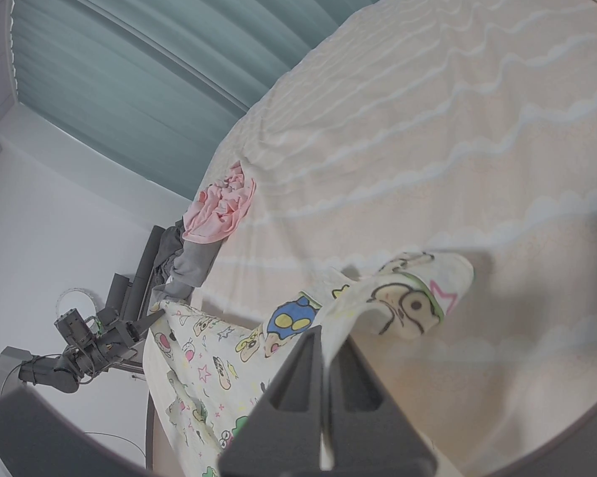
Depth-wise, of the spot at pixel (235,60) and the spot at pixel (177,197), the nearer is the spot at pixel (235,60).
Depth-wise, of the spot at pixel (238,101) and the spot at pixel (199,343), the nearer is the spot at pixel (199,343).
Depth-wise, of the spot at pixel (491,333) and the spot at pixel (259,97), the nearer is the spot at pixel (491,333).
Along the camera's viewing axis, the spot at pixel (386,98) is 24.8 cm out.
